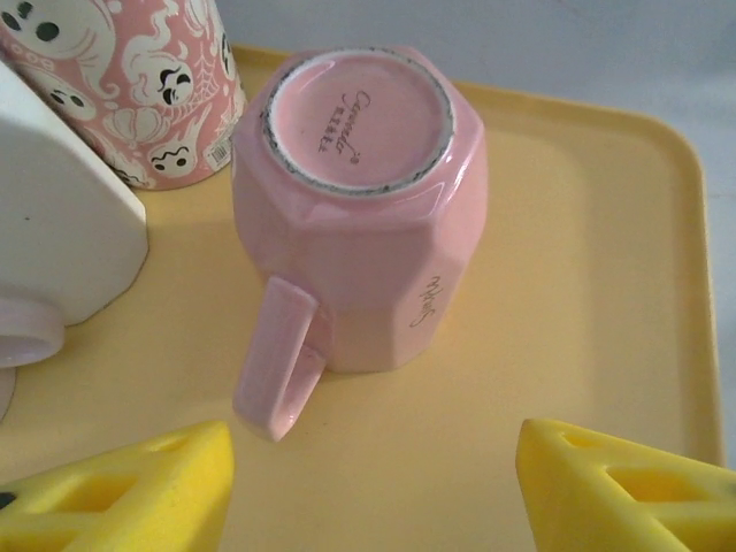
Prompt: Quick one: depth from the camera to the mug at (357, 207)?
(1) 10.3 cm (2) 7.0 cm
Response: 1

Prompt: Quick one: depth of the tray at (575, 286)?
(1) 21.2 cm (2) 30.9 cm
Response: 1

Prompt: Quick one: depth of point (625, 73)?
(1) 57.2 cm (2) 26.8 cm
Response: 2

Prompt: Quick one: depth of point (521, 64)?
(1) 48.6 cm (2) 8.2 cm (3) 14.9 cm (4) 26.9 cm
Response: 4

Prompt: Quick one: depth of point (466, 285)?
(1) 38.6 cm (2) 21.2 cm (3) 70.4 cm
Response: 2

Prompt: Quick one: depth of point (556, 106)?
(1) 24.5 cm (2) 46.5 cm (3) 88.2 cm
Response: 1

